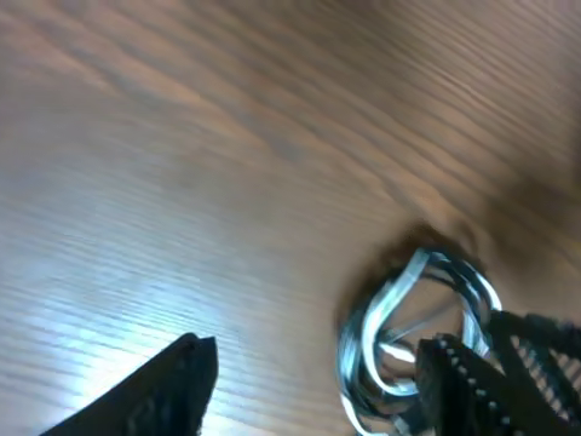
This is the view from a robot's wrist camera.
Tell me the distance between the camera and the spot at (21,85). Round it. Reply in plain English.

The spot at (21,85) is at a depth of 8 inches.

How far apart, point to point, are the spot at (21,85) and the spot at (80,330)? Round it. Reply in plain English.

The distance from the spot at (21,85) to the spot at (80,330) is 5 inches.

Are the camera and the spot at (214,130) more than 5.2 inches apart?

yes

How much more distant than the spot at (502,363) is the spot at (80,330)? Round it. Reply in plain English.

Along the viewing axis, the spot at (80,330) lies beyond the spot at (502,363) by 2 inches.

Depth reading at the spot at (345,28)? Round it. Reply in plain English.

The spot at (345,28) lies at roughly 9 inches from the camera.

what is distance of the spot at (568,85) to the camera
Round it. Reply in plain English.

The distance between the camera and the spot at (568,85) comes out to 11 inches.

